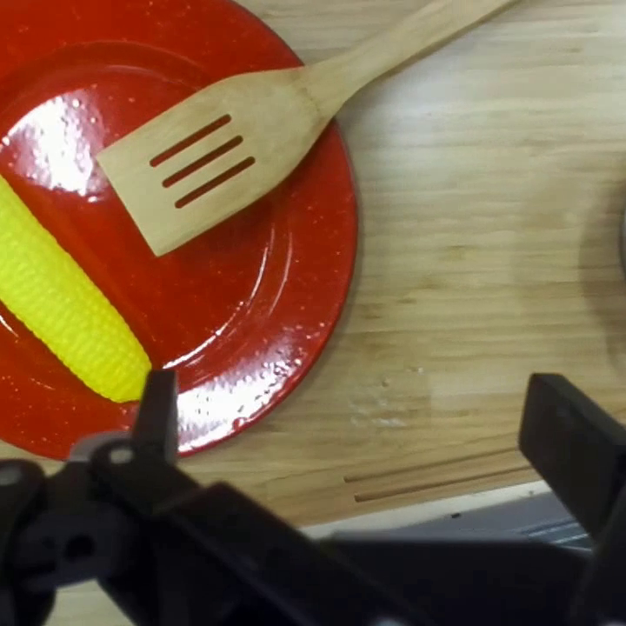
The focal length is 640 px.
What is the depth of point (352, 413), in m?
0.36
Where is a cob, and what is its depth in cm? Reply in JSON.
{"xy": [36, 283], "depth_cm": 31.1}
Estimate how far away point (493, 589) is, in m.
0.09
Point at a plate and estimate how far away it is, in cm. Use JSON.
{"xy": [302, 288], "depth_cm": 33.8}
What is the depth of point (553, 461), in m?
0.15
